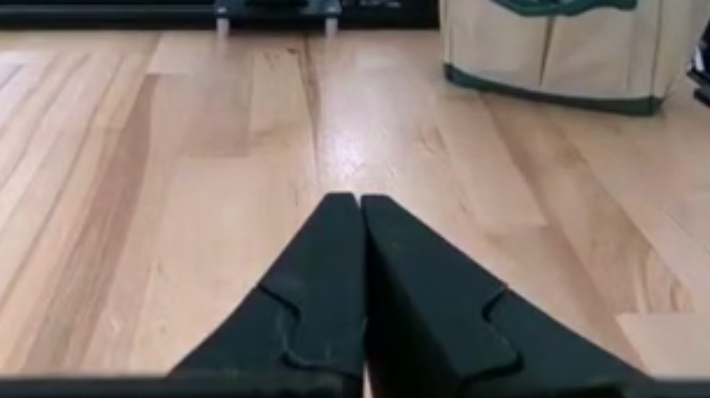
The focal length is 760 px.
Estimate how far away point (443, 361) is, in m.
0.06
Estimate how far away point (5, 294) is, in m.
0.38
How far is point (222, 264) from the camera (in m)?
0.40
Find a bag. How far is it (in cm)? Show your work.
Pixel: (578, 8)
Edges: (442, 1), (706, 23)
Apparent size = sqrt((706 - 442)**2 + (23 - 1)**2) = 265 px
True size ~ 19.4 cm
Distance = focal length * true size / apparent size = 760 * 19.4 / 265 = 55.6 cm
